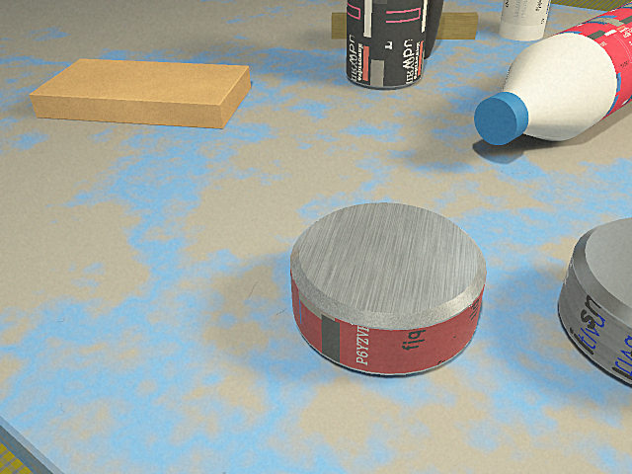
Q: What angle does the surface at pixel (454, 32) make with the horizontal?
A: 90°
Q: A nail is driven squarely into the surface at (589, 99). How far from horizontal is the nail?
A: 11°
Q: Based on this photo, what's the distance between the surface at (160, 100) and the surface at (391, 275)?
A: 0.264 meters
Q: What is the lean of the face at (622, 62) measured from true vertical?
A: 34°
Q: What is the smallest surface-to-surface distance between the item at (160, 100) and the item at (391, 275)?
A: 0.177 meters
